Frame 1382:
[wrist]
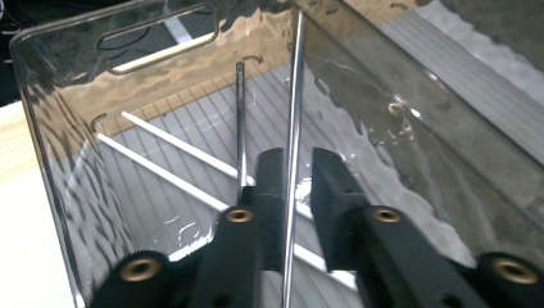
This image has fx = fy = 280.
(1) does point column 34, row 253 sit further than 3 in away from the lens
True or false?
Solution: true
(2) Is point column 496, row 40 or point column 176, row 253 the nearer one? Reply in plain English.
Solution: Point column 176, row 253 is the nearer one.
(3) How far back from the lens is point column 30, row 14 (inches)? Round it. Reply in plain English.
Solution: 46 in.
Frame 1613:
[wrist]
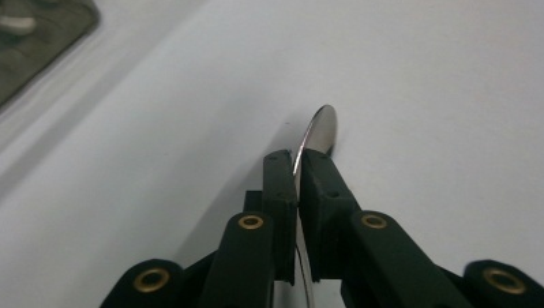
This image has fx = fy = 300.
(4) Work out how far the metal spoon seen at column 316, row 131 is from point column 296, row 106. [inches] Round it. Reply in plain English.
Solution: roughly 1 in
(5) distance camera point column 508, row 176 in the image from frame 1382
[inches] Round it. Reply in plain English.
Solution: Close to 5 in.
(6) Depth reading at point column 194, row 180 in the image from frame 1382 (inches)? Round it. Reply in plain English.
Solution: The camera is 8 in from point column 194, row 180 in the image from frame 1382.
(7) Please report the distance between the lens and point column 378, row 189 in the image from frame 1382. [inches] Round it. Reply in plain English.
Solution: Approximately 7 in.
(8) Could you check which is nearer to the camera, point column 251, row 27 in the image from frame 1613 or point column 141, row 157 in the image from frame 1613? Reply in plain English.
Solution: I'd say point column 141, row 157 in the image from frame 1613.
